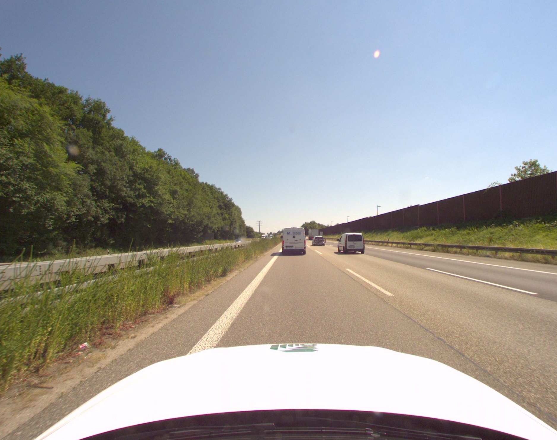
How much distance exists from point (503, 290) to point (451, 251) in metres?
18.2

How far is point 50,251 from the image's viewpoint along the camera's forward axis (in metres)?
31.2

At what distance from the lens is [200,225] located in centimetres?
7201

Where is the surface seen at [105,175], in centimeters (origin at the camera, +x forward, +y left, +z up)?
(3830, 2226, 552)

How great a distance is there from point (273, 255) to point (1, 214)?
31091 millimetres

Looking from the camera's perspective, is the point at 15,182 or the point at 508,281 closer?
the point at 508,281

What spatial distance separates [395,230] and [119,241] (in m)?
45.6

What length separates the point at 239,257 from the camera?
15.3 metres

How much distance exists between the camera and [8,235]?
27184mm

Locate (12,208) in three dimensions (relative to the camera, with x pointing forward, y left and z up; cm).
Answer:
(2770, 2454, 101)

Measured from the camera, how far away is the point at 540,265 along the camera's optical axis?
13172 millimetres

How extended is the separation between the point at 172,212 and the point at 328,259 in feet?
144

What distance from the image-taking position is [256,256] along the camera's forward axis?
22012 mm

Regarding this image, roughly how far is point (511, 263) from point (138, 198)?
1848 inches

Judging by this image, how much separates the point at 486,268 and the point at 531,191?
18.5 meters

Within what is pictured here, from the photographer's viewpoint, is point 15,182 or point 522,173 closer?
point 15,182

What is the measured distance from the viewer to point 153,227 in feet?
181

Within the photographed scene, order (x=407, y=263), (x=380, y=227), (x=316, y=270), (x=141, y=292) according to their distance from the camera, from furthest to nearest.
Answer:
(x=380, y=227)
(x=407, y=263)
(x=316, y=270)
(x=141, y=292)

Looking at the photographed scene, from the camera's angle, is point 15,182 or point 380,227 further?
point 380,227

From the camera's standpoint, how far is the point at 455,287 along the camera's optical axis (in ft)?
25.9

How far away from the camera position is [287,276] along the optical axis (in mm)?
10911

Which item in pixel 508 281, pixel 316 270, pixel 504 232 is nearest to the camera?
pixel 508 281

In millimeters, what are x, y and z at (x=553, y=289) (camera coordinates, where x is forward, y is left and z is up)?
(7408, -7496, -1880)
